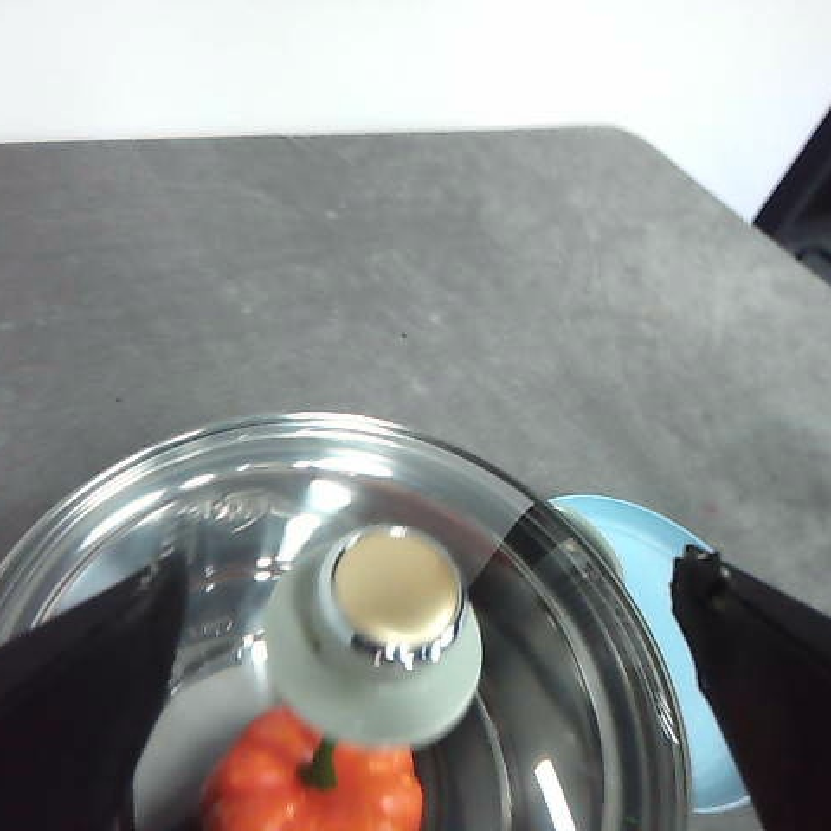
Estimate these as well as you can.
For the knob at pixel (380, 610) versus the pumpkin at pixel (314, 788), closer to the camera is the knob.
